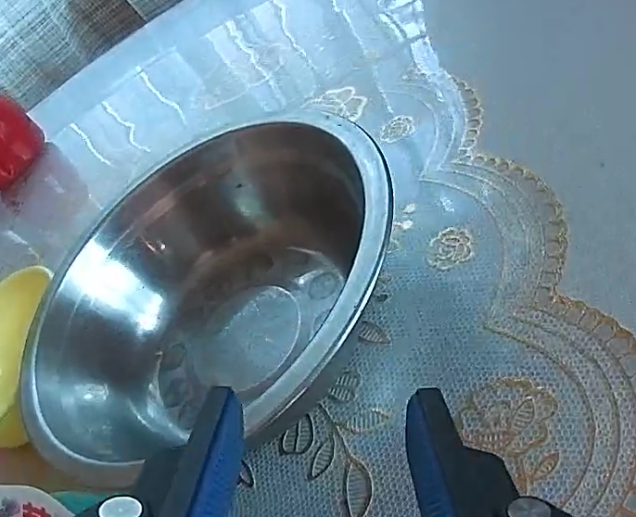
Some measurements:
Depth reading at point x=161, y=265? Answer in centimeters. 26.8 centimetres
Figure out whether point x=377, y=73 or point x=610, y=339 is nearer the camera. Point x=610, y=339
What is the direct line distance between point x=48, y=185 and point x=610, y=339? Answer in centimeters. 50.8 centimetres
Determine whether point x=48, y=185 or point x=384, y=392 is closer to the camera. Point x=384, y=392
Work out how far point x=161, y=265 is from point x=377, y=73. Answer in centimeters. 18.0 centimetres
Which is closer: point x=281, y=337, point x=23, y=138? Point x=281, y=337
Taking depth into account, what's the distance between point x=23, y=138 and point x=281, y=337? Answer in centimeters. 48.0 centimetres
